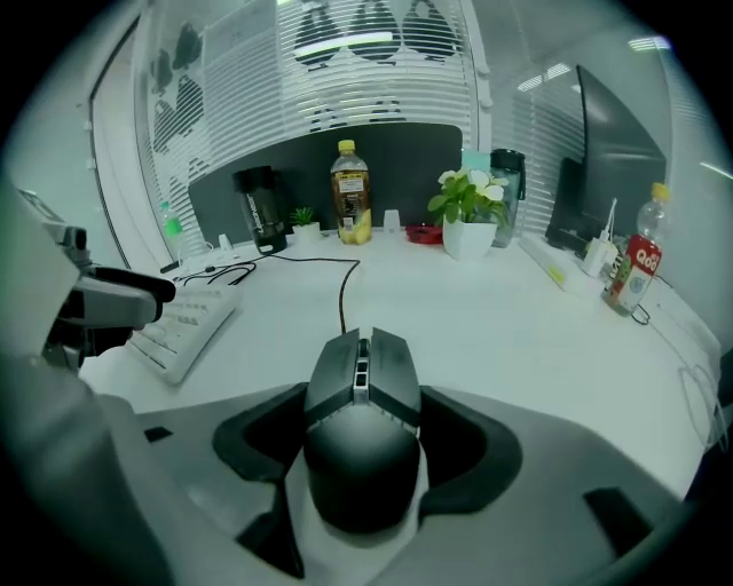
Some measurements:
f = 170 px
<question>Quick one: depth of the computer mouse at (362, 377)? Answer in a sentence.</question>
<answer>From where the picture was taken, the computer mouse at (362, 377) is about 99 millimetres away.</answer>
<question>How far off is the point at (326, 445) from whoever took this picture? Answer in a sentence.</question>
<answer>From where the picture was taken, the point at (326, 445) is about 70 millimetres away.</answer>
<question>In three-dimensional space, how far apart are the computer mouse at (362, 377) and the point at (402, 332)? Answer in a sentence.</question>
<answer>As the crow flies, the computer mouse at (362, 377) to the point at (402, 332) is 70 millimetres.</answer>
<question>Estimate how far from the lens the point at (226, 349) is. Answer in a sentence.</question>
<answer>Looking through the camera, the point at (226, 349) is about 150 millimetres away.</answer>
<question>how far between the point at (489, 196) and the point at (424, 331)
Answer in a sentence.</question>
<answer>The distance of the point at (489, 196) from the point at (424, 331) is about 196 millimetres.</answer>
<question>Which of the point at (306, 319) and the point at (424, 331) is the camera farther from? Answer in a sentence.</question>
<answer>In terms of distance to the camera, between the point at (306, 319) and the point at (424, 331) the larger belongs to the point at (306, 319).</answer>
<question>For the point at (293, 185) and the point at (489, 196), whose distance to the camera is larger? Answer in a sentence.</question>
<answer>Between the point at (293, 185) and the point at (489, 196), the more distant from the lens is the point at (293, 185).</answer>
